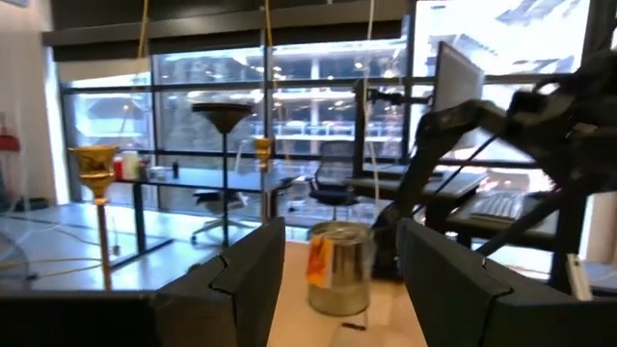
The spot at pixel 532,116 is at a depth of 0.35 meters.
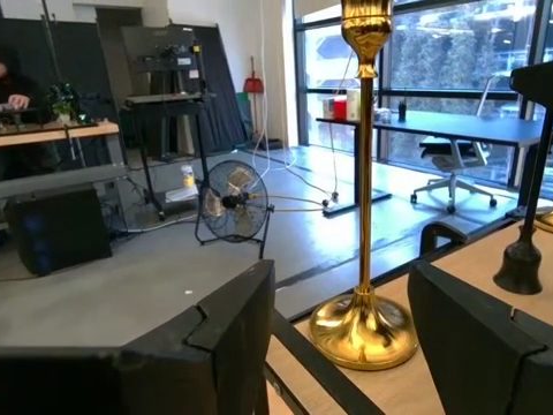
The spot at pixel 160,336 is at a depth of 0.06 meters.
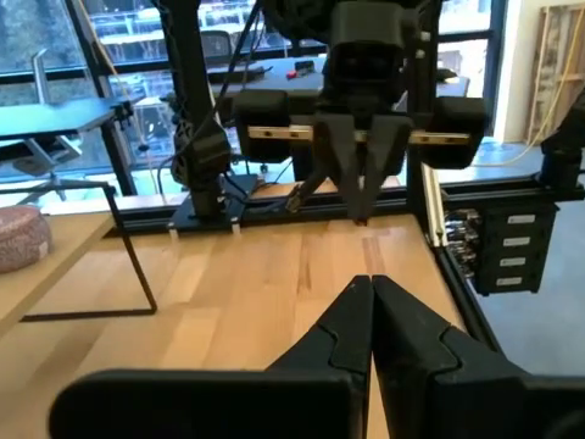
The spot at pixel 361,353 is at a depth of 0.06 meters.
